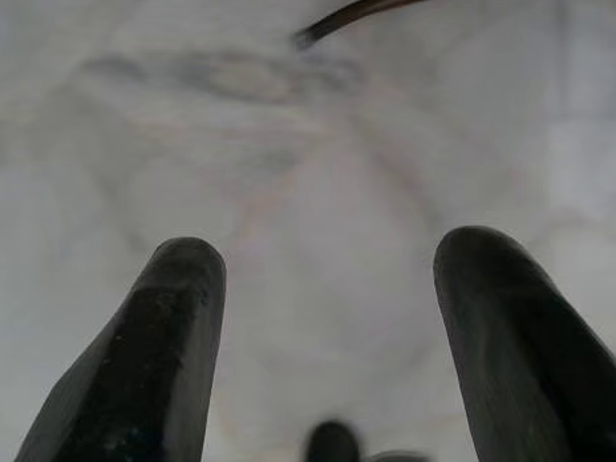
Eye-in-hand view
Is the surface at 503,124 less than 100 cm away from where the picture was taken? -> yes
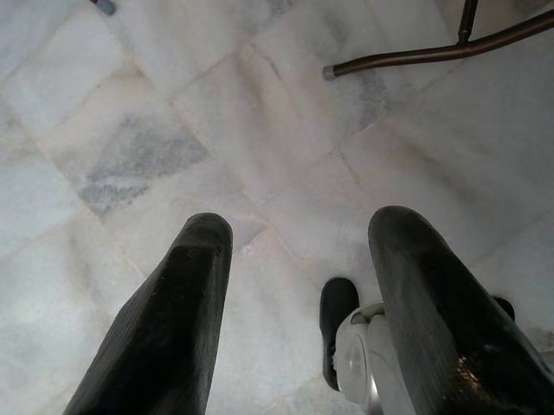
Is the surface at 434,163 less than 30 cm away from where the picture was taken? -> no
